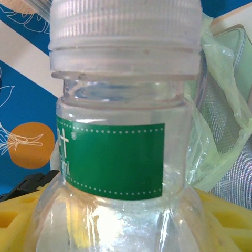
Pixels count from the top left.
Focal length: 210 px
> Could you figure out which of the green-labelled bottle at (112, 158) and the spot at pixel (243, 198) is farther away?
the spot at pixel (243, 198)
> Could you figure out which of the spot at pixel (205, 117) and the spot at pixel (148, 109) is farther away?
the spot at pixel (205, 117)
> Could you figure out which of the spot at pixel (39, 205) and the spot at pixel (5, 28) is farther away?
the spot at pixel (5, 28)
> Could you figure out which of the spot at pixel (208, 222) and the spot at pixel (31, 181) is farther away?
the spot at pixel (31, 181)
